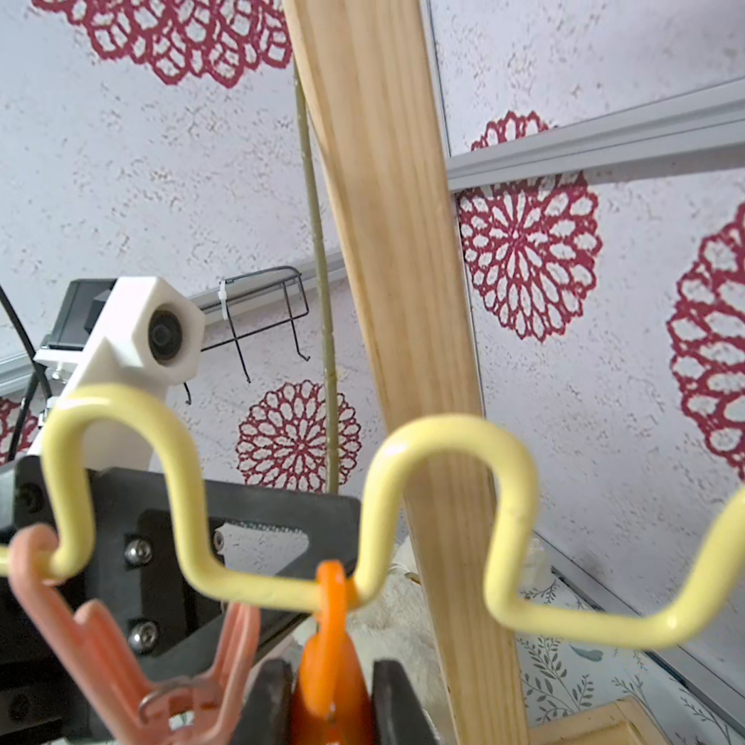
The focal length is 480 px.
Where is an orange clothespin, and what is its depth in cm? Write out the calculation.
Pixel: (331, 723)
Edge pixels: (292, 703), (369, 703)
Span in the image = 369 − 292 = 77 px
Real span ≈ 1.4 cm
Distance = focal length × real span ÷ span in the image = 480 × 1.4 ÷ 77 = 8.7 cm
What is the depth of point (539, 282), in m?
0.482
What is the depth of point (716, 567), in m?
0.077
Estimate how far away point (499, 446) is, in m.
0.074
